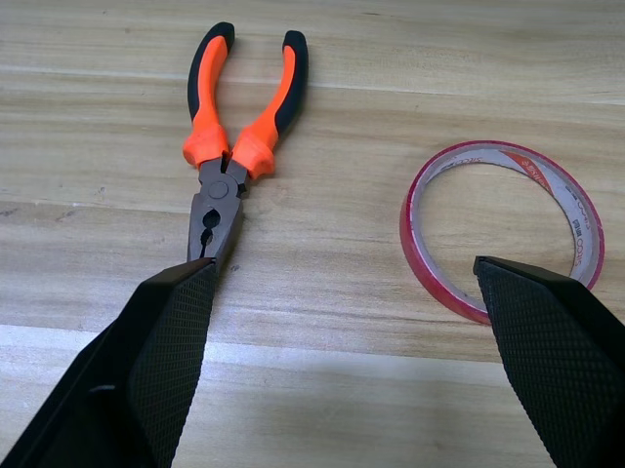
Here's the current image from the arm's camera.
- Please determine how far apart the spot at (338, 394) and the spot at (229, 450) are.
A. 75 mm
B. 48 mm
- B.
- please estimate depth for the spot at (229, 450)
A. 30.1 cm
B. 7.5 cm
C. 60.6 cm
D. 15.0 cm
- D.
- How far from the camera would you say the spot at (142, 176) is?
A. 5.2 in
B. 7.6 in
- B.
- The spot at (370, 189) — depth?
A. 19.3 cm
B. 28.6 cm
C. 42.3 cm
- A.
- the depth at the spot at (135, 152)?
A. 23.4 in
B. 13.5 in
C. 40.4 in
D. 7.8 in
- D.
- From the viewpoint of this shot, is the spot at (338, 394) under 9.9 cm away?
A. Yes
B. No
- B.
